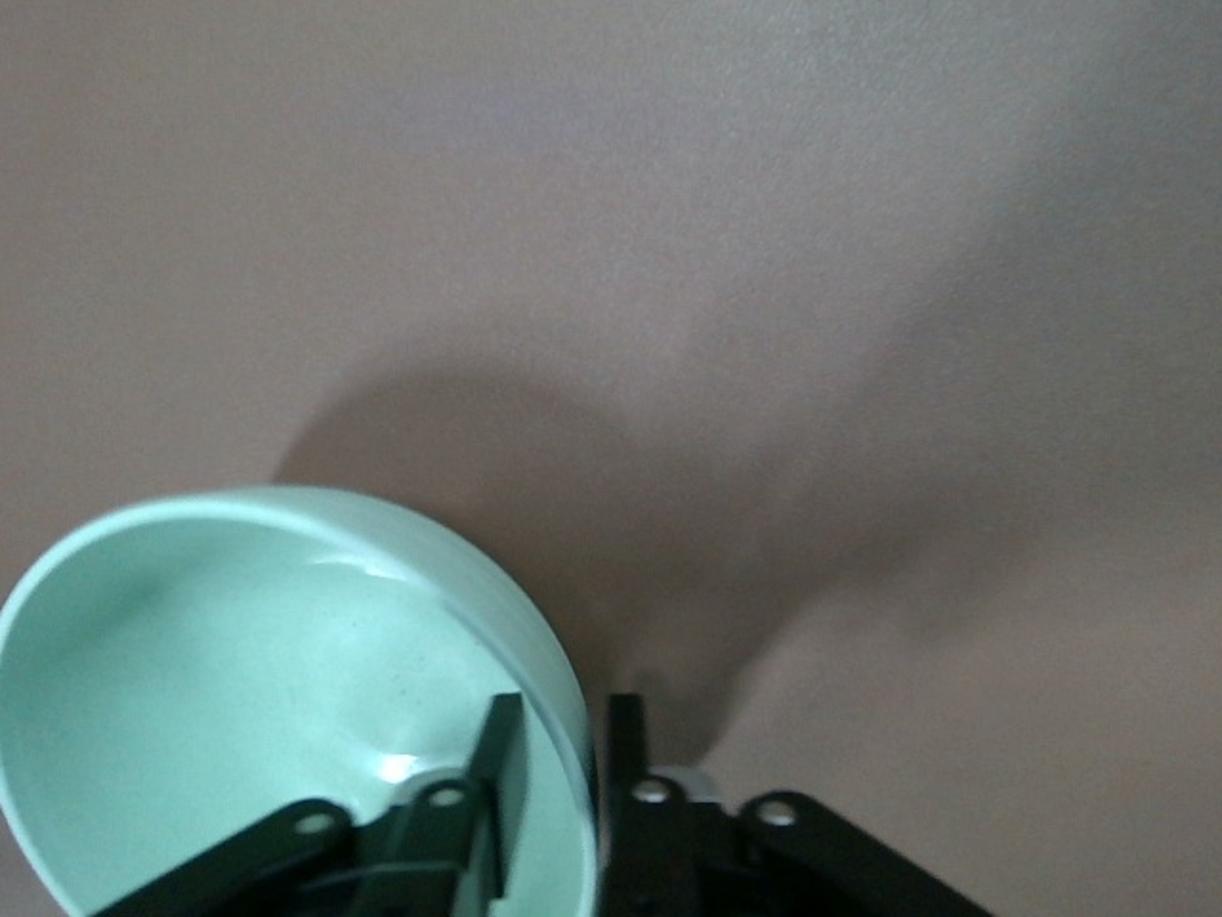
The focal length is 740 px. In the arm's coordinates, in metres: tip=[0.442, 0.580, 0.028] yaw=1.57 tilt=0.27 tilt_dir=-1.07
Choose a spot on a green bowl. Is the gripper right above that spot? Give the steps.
Green bowl: pixel (222, 658)
Where the gripper would land: (591, 682)
Gap right in the image ≈ -0.085 m
Gap up in the image ≈ 0.010 m
Image right, in the arm's axes = (cos(yaw), sin(yaw)) = (cos(1.57), sin(1.57)) = (0.001, 1.000)
Image up, in the arm's axes = (-sin(yaw), cos(yaw)) = (-1.000, 0.001)
Move = gap right * image right + gap up * image up = -0.085 * (0.001, 1.000) + 0.010 * (-1.000, 0.001) = (-0.010, -0.085) m
New position = tip + move = (0.442, 0.580) + (-0.010, -0.085) = (0.432, 0.495) m
Length of the move = sqrt((-0.010)^2 + (-0.085)^2) = 0.086 m
Lined up (within 0.02 m)? 0.086 >= 0.02, so no
